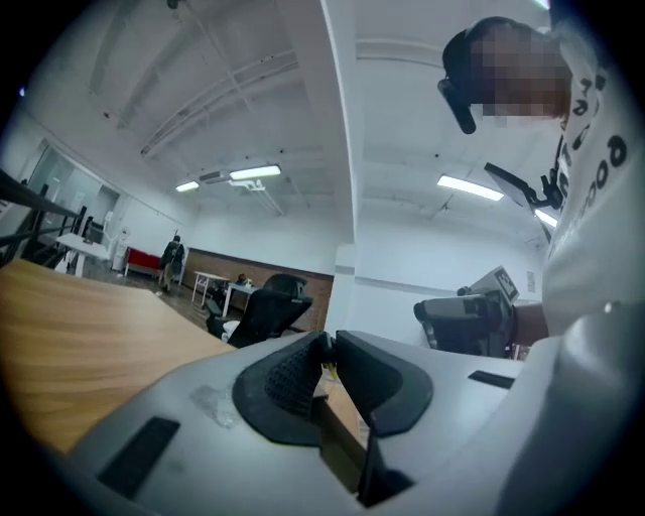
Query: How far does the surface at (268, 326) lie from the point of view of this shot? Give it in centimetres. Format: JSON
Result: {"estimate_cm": 98.2}
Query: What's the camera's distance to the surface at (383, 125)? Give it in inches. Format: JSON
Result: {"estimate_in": 69.4}
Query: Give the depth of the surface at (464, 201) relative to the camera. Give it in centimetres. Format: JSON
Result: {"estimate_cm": 242.4}
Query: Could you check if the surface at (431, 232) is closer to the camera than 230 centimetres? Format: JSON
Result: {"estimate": false}
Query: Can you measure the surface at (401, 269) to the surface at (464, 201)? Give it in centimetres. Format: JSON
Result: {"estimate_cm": 201.3}
